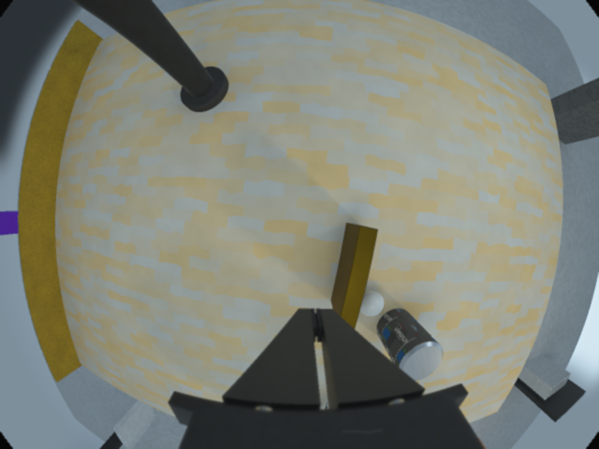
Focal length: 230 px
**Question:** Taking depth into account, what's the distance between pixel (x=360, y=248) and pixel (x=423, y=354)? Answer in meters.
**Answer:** roughly 0.162 metres

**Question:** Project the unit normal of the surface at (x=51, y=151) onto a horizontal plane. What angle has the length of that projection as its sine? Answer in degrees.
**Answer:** roughly 90 degrees

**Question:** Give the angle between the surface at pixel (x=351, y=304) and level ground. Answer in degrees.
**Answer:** roughly 0 degrees

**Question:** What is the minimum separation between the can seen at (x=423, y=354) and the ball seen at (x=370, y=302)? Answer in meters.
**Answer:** roughly 0.020 metres

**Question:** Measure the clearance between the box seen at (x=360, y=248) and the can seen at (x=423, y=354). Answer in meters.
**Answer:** roughly 0.071 metres

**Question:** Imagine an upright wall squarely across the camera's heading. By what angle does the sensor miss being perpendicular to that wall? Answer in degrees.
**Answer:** roughly 4 degrees

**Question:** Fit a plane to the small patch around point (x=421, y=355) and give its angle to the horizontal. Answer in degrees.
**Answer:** roughly 0 degrees

